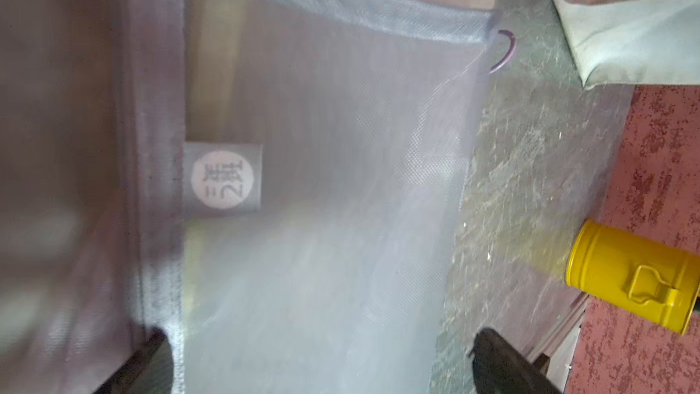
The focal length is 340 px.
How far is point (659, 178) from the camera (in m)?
0.516
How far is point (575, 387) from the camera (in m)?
0.634
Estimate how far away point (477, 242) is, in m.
0.253
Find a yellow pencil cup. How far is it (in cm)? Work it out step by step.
Pixel: (642, 275)
Edge pixels: (623, 308), (645, 239)
Apparent span = √((645 − 623)² + (308 − 239)²) = 72 px
Physical span ≈ 8.3 cm
Depth = focal length × physical span / apparent span = 340 × 8.3 / 72 = 39.2 cm
